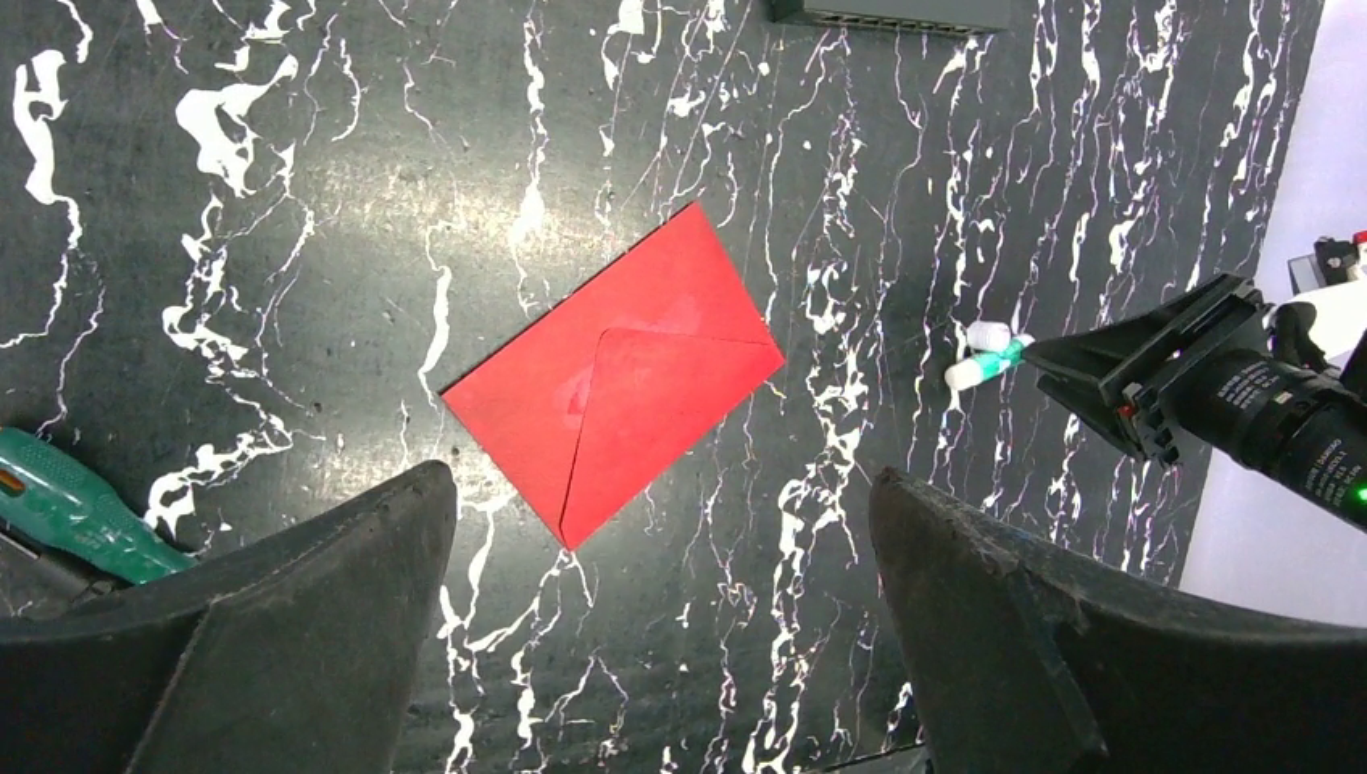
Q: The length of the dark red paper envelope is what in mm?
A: 162 millimeters.
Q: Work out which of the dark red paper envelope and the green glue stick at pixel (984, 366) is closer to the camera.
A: The dark red paper envelope.
